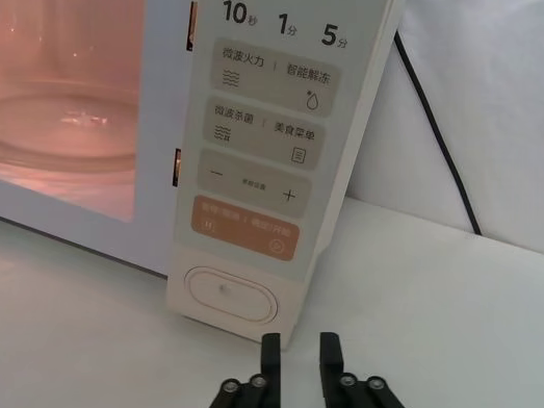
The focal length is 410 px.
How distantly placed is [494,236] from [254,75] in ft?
1.356

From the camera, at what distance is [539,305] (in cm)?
36.7

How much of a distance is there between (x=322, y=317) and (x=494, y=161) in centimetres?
28.8

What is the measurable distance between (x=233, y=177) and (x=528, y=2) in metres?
0.364

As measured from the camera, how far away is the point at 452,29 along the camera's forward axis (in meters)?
0.411

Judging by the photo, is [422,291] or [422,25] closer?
[422,291]

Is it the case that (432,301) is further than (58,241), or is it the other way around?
(432,301)

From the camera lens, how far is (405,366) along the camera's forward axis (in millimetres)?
270

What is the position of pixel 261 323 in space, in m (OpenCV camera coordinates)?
(-0.006, 0.071, 0.244)

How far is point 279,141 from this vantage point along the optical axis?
7.68 inches

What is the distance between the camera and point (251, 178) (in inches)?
8.14

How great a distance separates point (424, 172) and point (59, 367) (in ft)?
1.358

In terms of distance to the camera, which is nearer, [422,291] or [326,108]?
[326,108]

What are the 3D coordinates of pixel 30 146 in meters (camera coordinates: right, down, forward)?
(-0.198, -0.047, 0.341)

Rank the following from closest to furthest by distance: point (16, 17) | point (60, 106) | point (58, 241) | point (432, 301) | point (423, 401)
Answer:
point (423, 401) → point (58, 241) → point (432, 301) → point (60, 106) → point (16, 17)

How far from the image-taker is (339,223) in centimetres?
44.9

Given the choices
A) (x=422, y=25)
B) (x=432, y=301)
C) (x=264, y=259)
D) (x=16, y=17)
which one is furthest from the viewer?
(x=16, y=17)

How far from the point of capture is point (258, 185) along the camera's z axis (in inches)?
8.15

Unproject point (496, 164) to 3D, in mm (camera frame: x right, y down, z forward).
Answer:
(251, -44, 448)

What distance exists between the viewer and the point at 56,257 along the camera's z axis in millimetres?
305

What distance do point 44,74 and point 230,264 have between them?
0.459 metres

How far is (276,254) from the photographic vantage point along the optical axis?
0.723 feet

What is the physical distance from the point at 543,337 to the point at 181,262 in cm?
29.8
